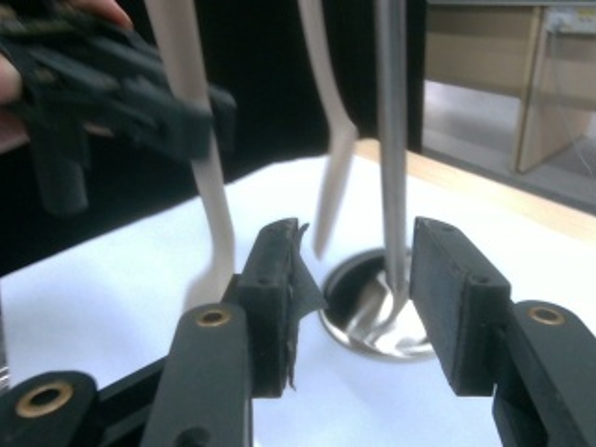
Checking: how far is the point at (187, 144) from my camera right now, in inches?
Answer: 6.8 in.
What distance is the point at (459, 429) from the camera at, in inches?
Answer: 10.5 in.
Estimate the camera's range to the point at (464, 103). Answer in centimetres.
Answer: 228.3 cm.
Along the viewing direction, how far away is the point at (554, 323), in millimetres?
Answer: 64 mm.
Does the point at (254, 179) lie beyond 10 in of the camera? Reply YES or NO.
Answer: YES.
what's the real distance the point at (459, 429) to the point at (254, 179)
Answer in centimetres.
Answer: 41.7 cm.
